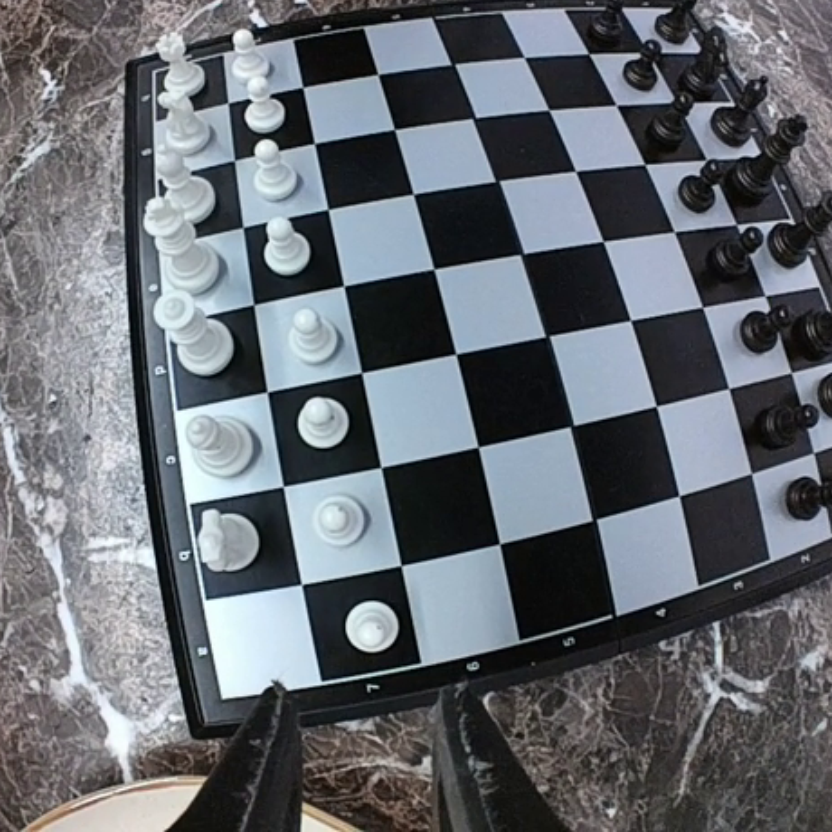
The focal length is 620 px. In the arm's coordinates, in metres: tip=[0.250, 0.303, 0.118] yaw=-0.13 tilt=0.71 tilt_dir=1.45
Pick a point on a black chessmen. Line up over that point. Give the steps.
Black chessmen: at (789, 243)
Spot straight below the gripper: (370, 648)
Offset right in the image: about 0.165 m
Offset up in the image: about 0.137 m
Image right, in the arm's axes = (cos(yaw), sin(yaw)) = (cos(-0.13), sin(-0.13)) = (0.992, -0.130)
Image up, in the arm's axes = (-sin(yaw), cos(yaw)) = (0.130, 0.992)
Move = offset right * image right + offset up * image up = 0.165 * (0.992, -0.130) + 0.137 * (0.130, 0.992) = (0.181, 0.114) m
Goal = tip + move = (0.250, 0.303) + (0.181, 0.114) = (0.431, 0.417) m
Distance to move = sqrt(0.181^2 + 0.114^2) = 0.214 m
Lined up before moving (within 0.02 m)? 0.214 >= 0.02, so no
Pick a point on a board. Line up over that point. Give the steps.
Board: at (552, 389)
Spot straight below the gripper: (370, 648)
Offset right in the image: about 0.060 m
Offset up in the image: about 0.080 m
Image right, in the arm's axes = (cos(yaw), sin(yaw)) = (cos(-0.13), sin(-0.13)) = (0.992, -0.130)
Image up, in the arm's axes = (-sin(yaw), cos(yaw)) = (0.130, 0.992)
Move = offset right * image right + offset up * image up = 0.060 * (0.992, -0.130) + 0.080 * (0.130, 0.992) = (0.070, 0.072) m
Goal = tip + move = (0.250, 0.303) + (0.070, 0.072) = (0.320, 0.375) m
Distance to move = sqrt(0.070^2 + 0.072^2) = 0.100 m
Lined up before moving (within 0.02 m)? 0.100 >= 0.02, so no
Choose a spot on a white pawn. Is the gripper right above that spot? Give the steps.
White pawn: at (275, 179)
Spot straight below the gripper: (370, 648)
Offset right in the image: about -0.034 m
Offset up in the image: about 0.157 m
Image right, in the arm's axes = (cos(yaw), sin(yaw)) = (cos(-0.13), sin(-0.13)) = (0.992, -0.130)
Image up, in the arm's axes = (-sin(yaw), cos(yaw)) = (0.130, 0.992)
Move = offset right * image right + offset up * image up = -0.034 * (0.992, -0.130) + 0.157 * (0.130, 0.992) = (-0.013, 0.160) m
Goal = tip + move = (0.250, 0.303) + (-0.013, 0.160) = (0.237, 0.463) m
Distance to move = sqrt((-0.013)^2 + 0.160^2) = 0.161 m
Lined up (within 0.02 m)? 0.161 >= 0.02, so no
